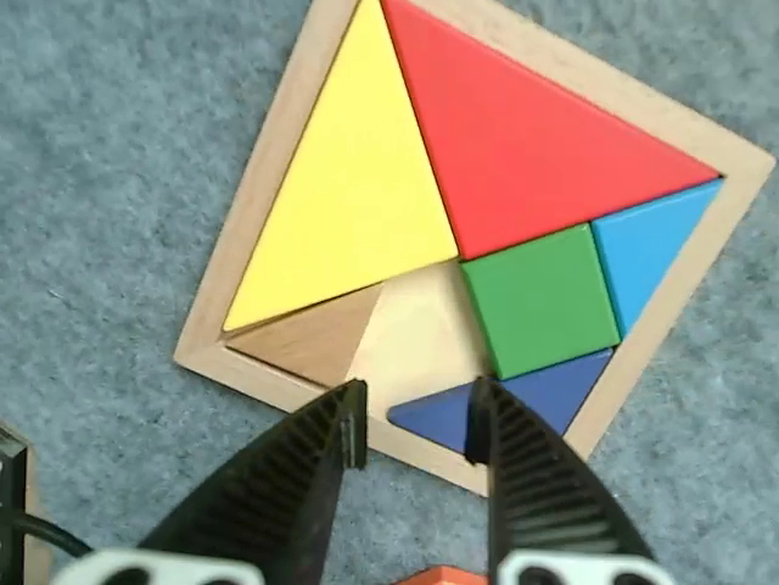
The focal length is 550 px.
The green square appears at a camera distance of 144 millimeters.
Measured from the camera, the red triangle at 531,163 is 136 millimeters away.
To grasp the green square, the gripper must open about 33 millimeters.
